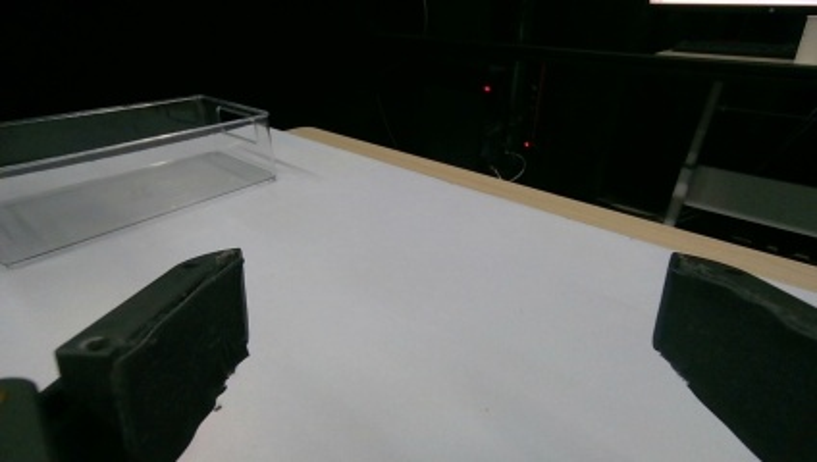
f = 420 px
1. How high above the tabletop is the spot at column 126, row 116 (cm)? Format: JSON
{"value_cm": 7.2}
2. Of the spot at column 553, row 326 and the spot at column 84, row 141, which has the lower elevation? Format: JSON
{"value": "spot at column 553, row 326"}
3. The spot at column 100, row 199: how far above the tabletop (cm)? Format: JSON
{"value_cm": 3.4}
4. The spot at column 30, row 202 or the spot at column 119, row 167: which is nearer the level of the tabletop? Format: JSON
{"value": "spot at column 30, row 202"}
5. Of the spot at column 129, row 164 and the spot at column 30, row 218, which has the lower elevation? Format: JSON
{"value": "spot at column 30, row 218"}
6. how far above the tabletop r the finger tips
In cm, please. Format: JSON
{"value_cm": 12.7}
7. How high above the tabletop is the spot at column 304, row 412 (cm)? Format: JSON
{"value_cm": 0.0}
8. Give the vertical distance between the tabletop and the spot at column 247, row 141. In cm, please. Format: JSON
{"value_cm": 5.5}
